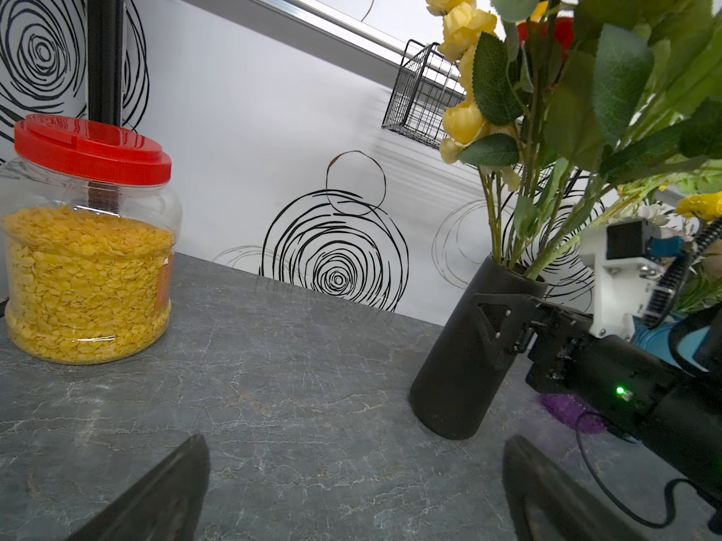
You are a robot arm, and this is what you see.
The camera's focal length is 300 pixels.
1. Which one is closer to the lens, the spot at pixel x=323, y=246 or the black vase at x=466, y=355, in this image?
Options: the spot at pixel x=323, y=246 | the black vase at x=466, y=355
the black vase at x=466, y=355
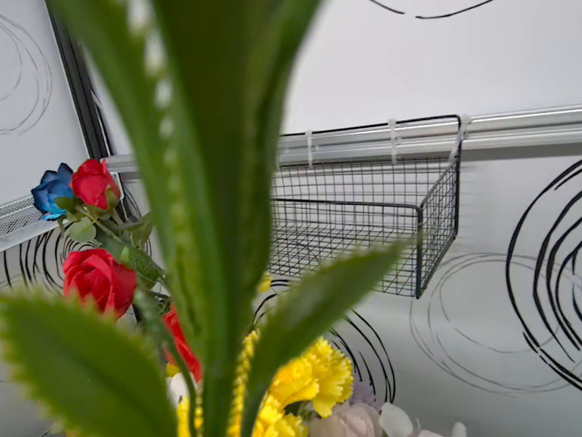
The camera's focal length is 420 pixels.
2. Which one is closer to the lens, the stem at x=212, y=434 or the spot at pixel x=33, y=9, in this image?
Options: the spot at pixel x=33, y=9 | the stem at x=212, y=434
the stem at x=212, y=434
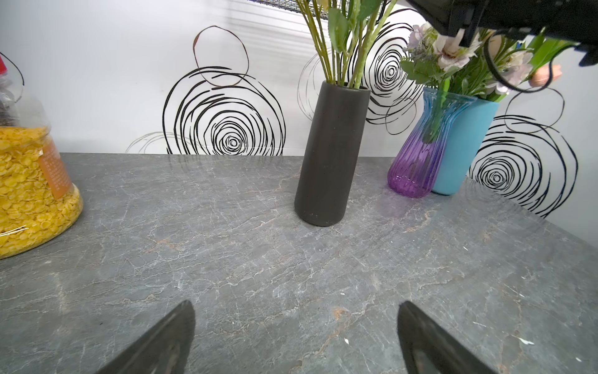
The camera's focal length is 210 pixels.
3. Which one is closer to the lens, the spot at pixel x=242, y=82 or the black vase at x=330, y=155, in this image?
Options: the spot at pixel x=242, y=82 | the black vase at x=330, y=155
the black vase at x=330, y=155
